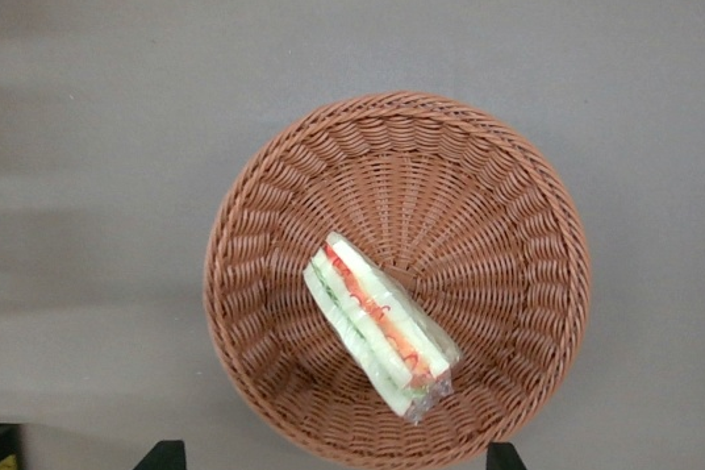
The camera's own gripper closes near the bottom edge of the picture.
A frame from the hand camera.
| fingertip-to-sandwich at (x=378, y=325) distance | 18.8 centimeters |
